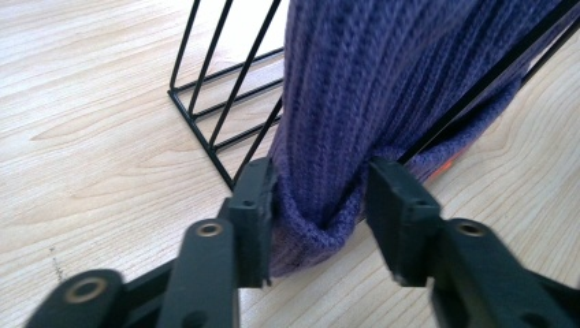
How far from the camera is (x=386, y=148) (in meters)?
0.105

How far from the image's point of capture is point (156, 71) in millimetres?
237

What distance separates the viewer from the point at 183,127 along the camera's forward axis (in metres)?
0.214

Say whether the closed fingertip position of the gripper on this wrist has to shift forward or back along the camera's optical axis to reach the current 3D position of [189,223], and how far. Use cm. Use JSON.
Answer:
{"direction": "forward", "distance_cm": 6.7}

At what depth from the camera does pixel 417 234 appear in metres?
0.075

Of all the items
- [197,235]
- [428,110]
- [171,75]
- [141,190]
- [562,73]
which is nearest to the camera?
[197,235]

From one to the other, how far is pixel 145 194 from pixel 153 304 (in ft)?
0.460

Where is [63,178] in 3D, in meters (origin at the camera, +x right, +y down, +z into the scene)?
(-0.143, 0.009, 0.185)

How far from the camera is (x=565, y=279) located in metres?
0.189

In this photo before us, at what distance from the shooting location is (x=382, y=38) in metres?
0.083

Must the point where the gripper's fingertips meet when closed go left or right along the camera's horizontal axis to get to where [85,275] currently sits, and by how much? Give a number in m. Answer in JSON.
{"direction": "left", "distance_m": 0.050}

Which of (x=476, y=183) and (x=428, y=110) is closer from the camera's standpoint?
(x=428, y=110)

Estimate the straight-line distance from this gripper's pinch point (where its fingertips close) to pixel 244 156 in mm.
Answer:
104

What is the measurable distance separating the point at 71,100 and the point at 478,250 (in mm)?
258

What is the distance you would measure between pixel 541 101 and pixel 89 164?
37.5 cm

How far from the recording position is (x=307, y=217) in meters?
0.097

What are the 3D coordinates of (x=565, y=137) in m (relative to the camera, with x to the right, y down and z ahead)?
(0.235, -0.023, 0.252)

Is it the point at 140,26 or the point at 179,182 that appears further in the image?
the point at 140,26

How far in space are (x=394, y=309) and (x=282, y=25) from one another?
0.830ft

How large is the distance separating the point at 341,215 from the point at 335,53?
52 mm

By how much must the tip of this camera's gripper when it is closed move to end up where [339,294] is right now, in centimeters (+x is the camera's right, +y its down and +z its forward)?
(1.9, 6.8, 5.7)

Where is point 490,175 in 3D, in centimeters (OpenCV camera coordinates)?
(15.2, 0.9, 22.3)

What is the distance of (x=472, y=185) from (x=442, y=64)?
150mm

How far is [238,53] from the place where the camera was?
0.257m

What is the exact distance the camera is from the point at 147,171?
19.4cm

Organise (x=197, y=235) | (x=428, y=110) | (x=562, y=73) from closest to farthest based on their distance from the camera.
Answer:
1. (x=197, y=235)
2. (x=428, y=110)
3. (x=562, y=73)

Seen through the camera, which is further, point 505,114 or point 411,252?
point 505,114
